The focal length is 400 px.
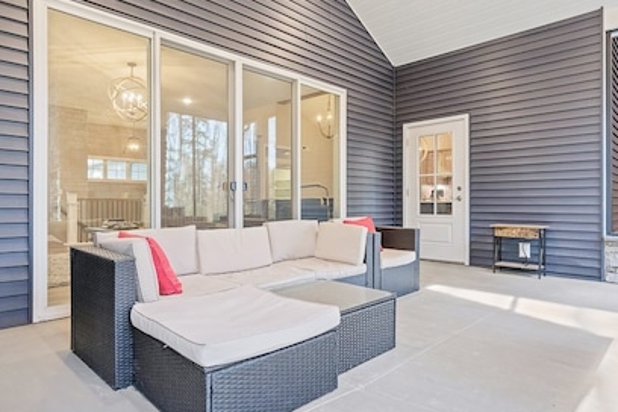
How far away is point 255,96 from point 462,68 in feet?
10.6

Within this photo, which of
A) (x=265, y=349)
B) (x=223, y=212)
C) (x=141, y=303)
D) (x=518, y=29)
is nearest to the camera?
(x=265, y=349)

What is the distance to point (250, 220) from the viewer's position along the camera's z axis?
15.5ft

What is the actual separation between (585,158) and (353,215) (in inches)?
121

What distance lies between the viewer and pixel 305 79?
17.6 ft

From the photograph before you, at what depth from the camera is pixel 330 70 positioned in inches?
225

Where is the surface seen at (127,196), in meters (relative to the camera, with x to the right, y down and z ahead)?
(-1.85, -0.10, 4.13)

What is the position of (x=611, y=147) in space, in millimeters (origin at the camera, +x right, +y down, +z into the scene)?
(3715, -717, 4825)

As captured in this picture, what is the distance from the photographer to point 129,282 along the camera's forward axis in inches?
83.3

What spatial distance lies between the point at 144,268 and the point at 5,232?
156 cm

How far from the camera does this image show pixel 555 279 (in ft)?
15.8

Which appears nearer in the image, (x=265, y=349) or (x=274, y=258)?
(x=265, y=349)

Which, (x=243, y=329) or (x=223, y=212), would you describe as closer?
(x=243, y=329)

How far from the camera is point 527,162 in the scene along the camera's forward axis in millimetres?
5281

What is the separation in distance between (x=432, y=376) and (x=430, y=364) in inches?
6.6

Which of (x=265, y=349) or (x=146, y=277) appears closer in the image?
(x=265, y=349)

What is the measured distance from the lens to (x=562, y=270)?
4.97 m

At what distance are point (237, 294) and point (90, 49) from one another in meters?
2.94

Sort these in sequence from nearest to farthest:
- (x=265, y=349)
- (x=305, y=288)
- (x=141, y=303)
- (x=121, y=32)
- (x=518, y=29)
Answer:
1. (x=265, y=349)
2. (x=141, y=303)
3. (x=305, y=288)
4. (x=121, y=32)
5. (x=518, y=29)

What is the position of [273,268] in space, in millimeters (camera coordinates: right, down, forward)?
(-307, 549, 3506)

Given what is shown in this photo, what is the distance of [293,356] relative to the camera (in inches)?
70.9

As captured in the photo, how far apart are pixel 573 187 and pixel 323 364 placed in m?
4.49

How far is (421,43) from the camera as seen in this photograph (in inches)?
240
